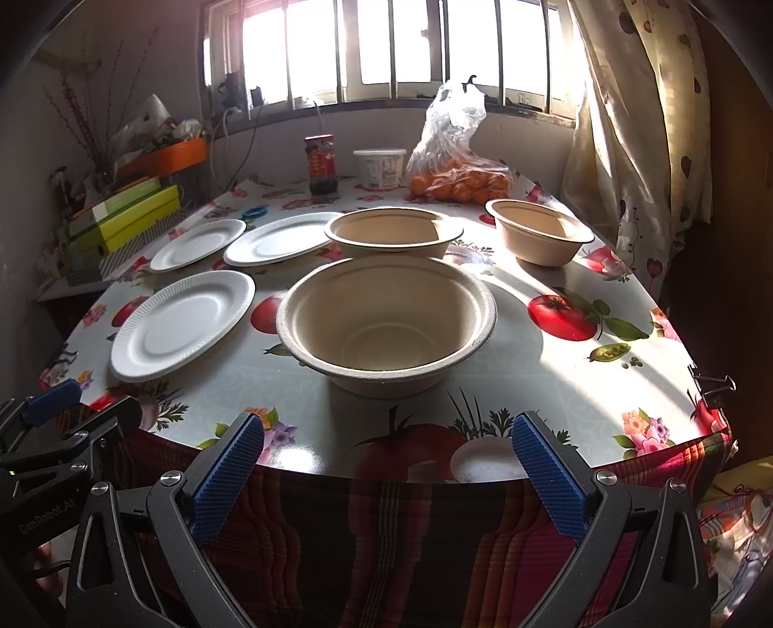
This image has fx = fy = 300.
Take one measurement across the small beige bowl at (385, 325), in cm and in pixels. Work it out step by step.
Physical span ≈ 11.8 cm
Edge pixels: (277, 326), (493, 326)
Apparent span = 493 - 277 = 216 px
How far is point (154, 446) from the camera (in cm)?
14.2
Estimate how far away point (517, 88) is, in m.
0.564
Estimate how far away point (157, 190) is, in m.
0.534
